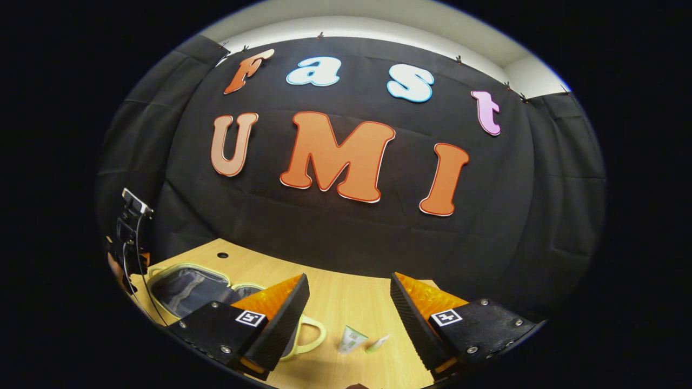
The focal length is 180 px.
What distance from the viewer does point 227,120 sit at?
57.0 cm

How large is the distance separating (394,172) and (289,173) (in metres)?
0.37

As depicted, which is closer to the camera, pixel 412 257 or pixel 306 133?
pixel 306 133

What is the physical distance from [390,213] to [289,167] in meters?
0.41

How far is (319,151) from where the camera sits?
571 mm

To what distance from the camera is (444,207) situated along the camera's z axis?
1.922ft

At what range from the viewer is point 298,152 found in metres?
0.57

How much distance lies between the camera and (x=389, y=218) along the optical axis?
0.61 m

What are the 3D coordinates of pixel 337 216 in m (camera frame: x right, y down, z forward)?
(-0.036, 0.071, 0.616)

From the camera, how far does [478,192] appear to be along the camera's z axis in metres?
0.57

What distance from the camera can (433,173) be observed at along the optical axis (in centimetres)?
56.8

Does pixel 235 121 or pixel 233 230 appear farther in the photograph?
pixel 233 230

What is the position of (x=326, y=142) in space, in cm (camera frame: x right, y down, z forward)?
(-7.4, -22.3, 56.5)

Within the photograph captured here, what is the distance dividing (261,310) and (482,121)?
0.91 meters

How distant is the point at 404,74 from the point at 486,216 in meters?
0.78

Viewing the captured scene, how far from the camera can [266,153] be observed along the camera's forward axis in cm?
58.2

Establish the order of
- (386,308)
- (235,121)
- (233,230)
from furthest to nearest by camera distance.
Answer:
1. (233,230)
2. (235,121)
3. (386,308)

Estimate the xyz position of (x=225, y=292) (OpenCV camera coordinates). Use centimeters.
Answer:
(-31.7, 27.3, 30.3)

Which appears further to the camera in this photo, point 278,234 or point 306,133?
point 278,234

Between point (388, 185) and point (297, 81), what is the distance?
0.61 meters

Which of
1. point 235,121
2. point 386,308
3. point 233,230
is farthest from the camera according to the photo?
point 233,230

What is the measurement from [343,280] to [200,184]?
837 millimetres

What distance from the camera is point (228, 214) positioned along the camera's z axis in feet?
2.09
